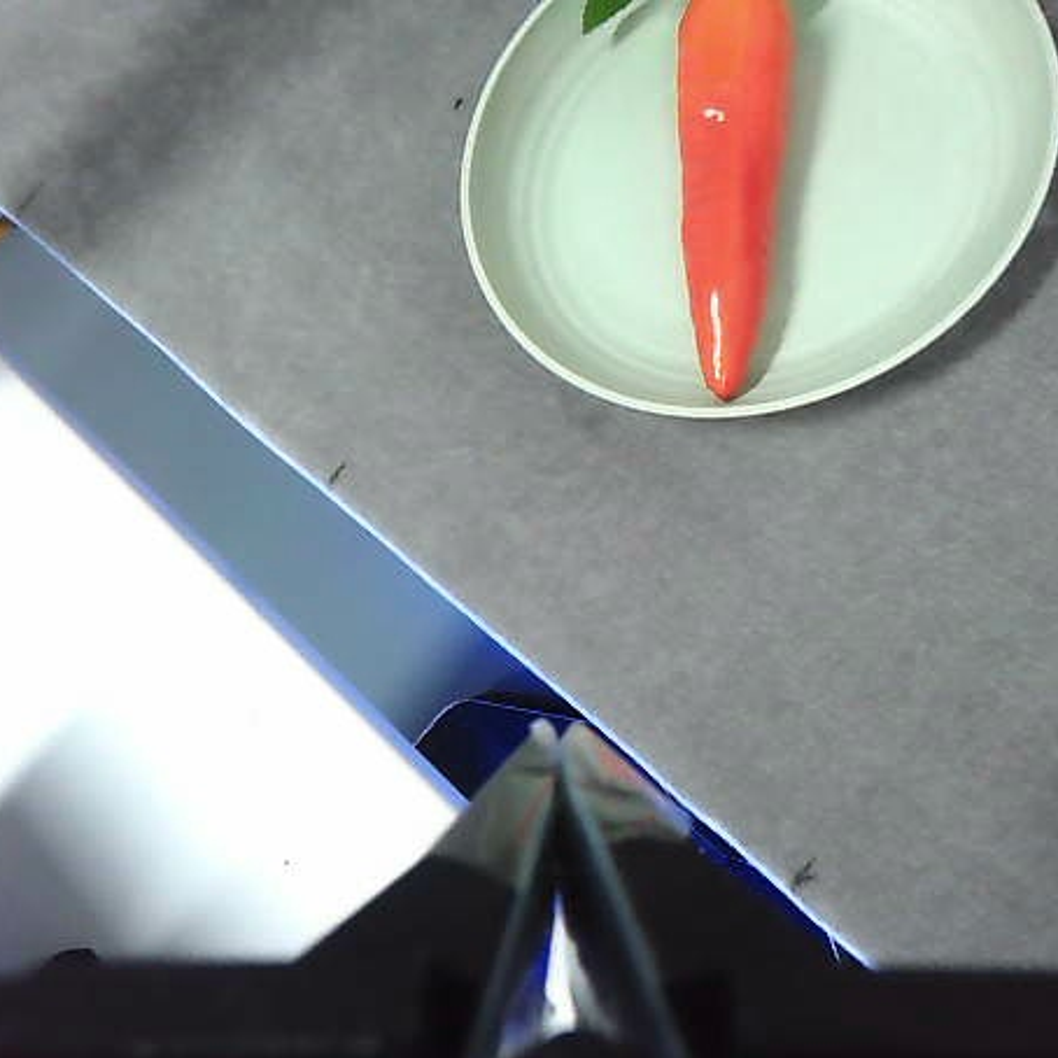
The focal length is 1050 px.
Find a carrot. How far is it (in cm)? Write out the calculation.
Pixel: (730, 175)
Endpoints: (679, 201), (777, 201)
Size in the image = 777 - 679 = 98 px
Actual size ~ 3.3 cm
Distance from the camera = focal length * actual size / size in the image = 1050 * 3.3 / 98 = 35.4 cm
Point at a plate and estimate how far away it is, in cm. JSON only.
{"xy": [893, 210], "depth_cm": 35.3}
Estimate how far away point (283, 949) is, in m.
0.36
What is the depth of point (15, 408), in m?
0.45
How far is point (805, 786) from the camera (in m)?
0.32
